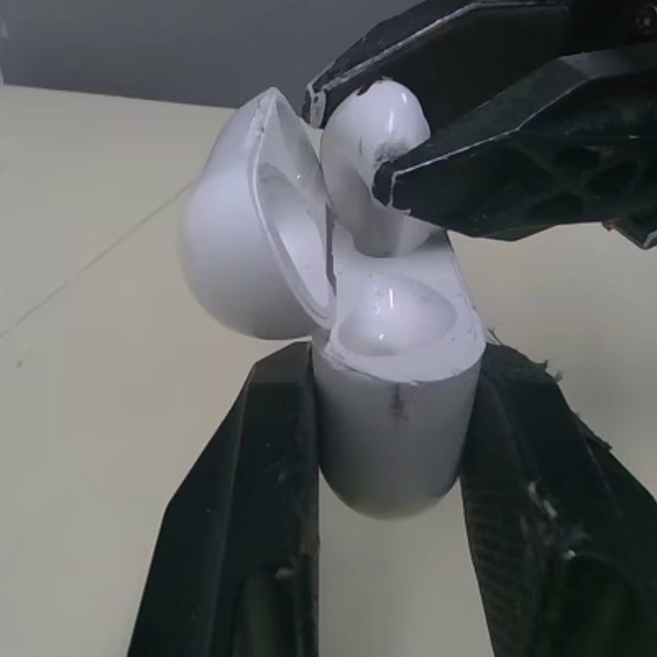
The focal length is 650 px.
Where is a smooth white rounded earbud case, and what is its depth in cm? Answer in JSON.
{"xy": [278, 271], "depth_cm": 7.2}
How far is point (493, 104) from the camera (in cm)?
9.2
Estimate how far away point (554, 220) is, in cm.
10.2
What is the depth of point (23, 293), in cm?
34.4
